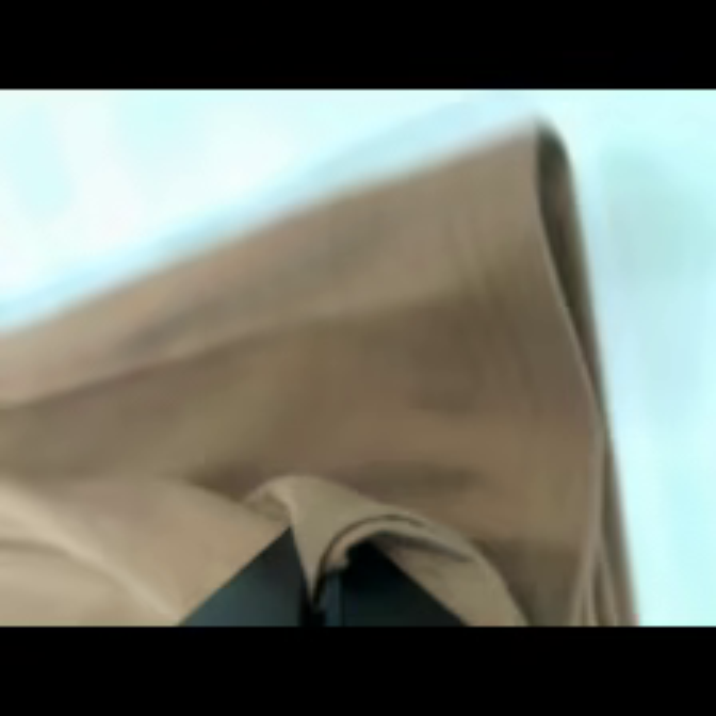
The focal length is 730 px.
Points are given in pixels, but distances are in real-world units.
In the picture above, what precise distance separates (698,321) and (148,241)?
185 mm

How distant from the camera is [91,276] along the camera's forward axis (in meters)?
0.289

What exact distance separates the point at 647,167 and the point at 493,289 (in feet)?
0.147

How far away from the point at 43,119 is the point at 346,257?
157mm

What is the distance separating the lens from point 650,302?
0.541ft

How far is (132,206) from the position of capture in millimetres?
270

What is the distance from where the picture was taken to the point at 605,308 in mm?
171

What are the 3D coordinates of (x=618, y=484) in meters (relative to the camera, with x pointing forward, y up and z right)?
(0.181, -0.021, 0.076)

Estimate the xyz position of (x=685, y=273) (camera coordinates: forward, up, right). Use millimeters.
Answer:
(159, 27, 81)

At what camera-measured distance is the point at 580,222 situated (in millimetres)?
169

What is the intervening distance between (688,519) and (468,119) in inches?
4.31

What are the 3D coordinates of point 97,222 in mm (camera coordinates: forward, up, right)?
(286, 69, -83)

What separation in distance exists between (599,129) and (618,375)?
0.056m

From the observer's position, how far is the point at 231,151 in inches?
9.15

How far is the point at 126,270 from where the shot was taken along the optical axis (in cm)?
27.8

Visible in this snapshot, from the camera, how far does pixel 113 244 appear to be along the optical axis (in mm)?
283

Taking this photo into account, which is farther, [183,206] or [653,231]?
[183,206]

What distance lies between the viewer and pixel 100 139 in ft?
0.892

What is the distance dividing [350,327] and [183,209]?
3.18 inches

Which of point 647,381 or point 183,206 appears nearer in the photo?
point 647,381

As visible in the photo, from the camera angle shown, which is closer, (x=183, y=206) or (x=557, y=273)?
(x=557, y=273)
